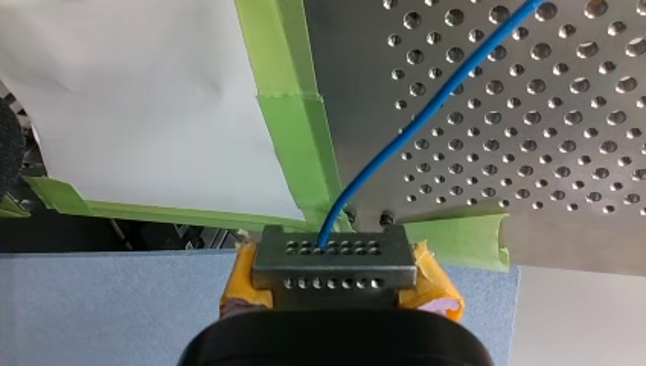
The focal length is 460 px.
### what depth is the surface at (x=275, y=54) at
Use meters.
The camera is 0.266 meters from the surface at (x=275, y=54).

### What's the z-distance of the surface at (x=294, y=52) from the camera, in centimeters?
Its depth is about 26.2 centimeters.

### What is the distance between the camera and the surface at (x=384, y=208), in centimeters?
About 34.2 centimeters from the camera.

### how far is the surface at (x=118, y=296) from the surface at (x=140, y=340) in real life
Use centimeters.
Straight line: 6.6 centimeters.

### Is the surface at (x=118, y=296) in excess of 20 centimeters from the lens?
Yes.

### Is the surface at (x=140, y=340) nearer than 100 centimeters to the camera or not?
Yes.

